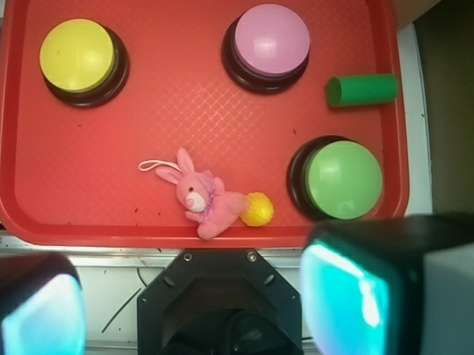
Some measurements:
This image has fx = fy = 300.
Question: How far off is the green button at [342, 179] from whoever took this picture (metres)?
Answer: about 0.261 m

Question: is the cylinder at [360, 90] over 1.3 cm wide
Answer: yes

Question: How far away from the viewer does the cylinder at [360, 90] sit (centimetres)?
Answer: about 27.6 cm

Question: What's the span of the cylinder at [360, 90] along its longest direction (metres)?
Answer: about 0.070 m

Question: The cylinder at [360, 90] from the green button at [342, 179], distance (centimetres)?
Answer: about 9.0 cm

